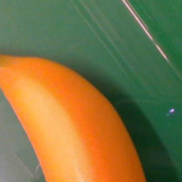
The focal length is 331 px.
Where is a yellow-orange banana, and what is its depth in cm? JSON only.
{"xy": [79, 150], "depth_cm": 11.3}
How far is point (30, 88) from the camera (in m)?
0.122
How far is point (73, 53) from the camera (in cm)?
14.9
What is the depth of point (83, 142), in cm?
11.4
